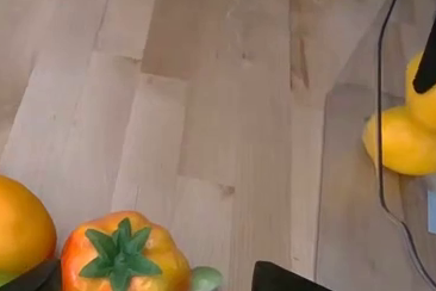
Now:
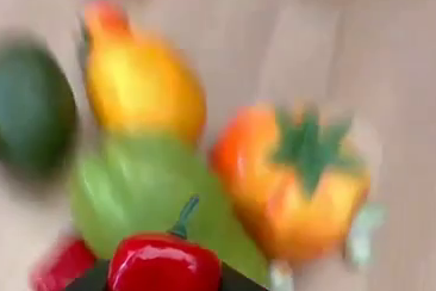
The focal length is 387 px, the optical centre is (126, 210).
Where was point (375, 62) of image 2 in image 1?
[225, 124]
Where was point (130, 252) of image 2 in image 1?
moved
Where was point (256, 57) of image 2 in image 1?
[117, 145]
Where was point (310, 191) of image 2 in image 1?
[125, 290]
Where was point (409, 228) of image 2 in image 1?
hidden
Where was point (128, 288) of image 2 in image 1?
moved
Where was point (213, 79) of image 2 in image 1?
[79, 174]
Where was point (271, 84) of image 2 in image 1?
[131, 167]
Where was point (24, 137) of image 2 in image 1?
out of view
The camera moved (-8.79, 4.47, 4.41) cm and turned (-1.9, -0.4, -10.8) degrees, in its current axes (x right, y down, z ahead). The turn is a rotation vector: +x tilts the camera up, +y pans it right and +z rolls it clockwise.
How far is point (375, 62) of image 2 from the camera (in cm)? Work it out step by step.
Same point in image 1: (225, 124)
Lens distortion: too large to triangulate
Depth by eye ≈ 29.3 cm
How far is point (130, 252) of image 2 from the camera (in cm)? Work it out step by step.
Same point in image 1: it moved, so can't triangulate
Depth by eye ≈ 8.2 cm
